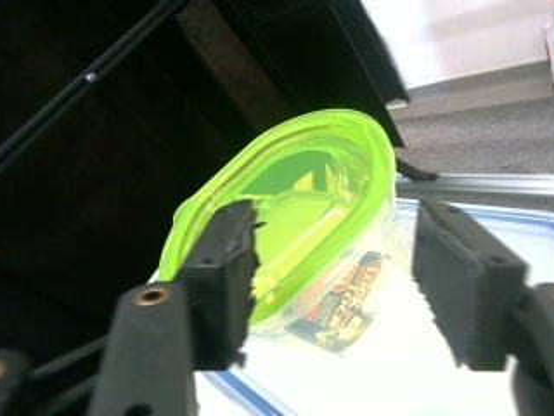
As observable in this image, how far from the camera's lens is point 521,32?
1341 mm

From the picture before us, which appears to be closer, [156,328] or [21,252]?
[156,328]

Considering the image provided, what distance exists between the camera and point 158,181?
4.151 feet

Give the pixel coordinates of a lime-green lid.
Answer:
(302, 215)

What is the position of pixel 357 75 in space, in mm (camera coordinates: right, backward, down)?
(297, -1359, -486)

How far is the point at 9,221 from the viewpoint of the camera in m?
1.039

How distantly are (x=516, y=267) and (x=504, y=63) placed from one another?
1.772 m

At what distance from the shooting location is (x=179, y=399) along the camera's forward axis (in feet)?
0.163

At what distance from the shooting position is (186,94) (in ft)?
4.226

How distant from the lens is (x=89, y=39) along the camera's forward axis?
1.070 m

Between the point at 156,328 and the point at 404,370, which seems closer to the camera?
the point at 156,328

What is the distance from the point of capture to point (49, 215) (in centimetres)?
109.4

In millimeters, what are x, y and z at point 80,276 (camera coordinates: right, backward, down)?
(-584, -1167, 205)

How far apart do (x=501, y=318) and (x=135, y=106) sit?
49.64 inches

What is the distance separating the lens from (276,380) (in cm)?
17.0

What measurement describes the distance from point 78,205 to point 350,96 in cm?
101.4

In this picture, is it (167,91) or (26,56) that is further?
(167,91)

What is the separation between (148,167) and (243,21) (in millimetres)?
603
